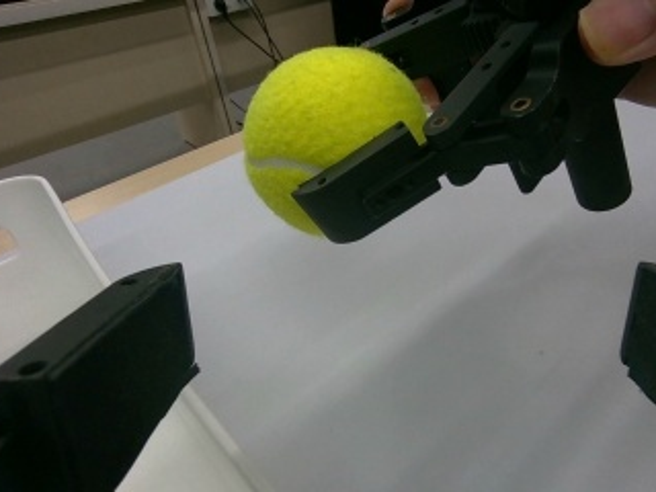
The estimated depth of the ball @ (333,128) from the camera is 13.4 cm.
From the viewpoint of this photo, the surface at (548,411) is 20.5 cm away.
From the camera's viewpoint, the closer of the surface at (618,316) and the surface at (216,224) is the surface at (618,316).
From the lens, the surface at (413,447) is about 20.2 cm away.
